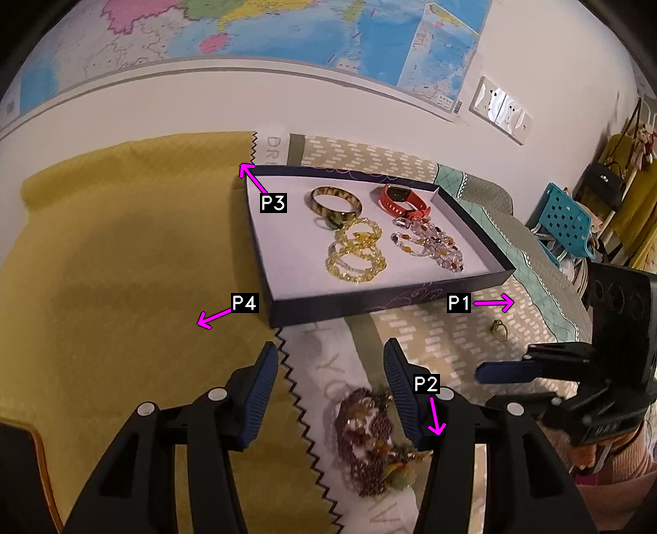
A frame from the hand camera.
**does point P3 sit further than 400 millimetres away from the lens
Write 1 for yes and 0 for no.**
0

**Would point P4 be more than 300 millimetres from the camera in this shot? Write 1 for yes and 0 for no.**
0

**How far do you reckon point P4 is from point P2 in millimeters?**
About 151 millimetres.

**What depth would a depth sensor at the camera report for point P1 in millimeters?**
About 258 millimetres.

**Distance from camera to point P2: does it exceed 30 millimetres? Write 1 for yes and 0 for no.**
1

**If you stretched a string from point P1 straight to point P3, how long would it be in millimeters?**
About 401 millimetres.

